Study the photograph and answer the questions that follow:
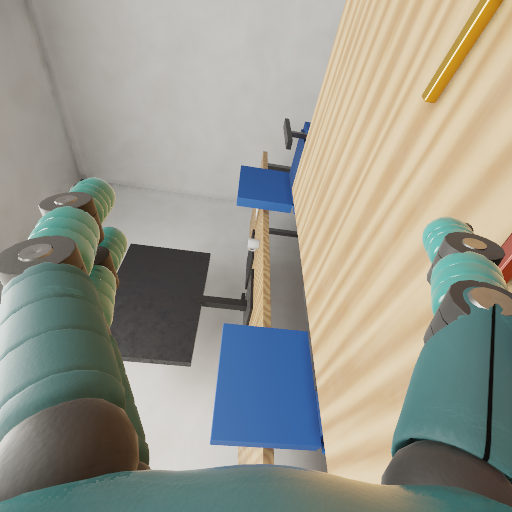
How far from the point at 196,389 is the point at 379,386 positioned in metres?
2.15

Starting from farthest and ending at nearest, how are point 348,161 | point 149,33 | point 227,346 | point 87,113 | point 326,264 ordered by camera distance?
point 87,113 → point 149,33 → point 227,346 → point 326,264 → point 348,161

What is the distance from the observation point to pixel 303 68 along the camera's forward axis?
2.87 metres

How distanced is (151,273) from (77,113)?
91.49 inches

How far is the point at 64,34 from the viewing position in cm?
271.1

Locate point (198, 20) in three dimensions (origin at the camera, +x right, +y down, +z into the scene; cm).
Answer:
(-52.2, -213.8, 262.0)

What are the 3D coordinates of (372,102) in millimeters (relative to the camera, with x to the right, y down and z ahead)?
(187, -247, 464)

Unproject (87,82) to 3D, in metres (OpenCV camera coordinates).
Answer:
(-1.749, -1.800, 2.995)

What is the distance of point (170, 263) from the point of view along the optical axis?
7.564ft

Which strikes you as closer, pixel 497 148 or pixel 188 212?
pixel 497 148

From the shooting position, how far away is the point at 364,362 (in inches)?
15.32

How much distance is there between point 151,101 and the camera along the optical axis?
311.4cm

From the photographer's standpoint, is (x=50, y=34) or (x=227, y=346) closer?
(x=227, y=346)

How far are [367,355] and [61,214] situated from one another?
0.39m

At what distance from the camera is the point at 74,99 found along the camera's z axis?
10.215 feet

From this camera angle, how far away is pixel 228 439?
0.96 m

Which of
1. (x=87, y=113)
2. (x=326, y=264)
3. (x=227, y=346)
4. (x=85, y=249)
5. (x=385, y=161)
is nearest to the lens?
(x=85, y=249)

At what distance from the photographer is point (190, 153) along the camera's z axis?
3527 mm

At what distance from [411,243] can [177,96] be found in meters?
3.38

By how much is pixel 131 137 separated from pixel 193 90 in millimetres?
953

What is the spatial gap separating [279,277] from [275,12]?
2474 mm

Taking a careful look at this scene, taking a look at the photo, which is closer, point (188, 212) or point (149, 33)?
point (149, 33)

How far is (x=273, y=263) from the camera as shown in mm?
3284
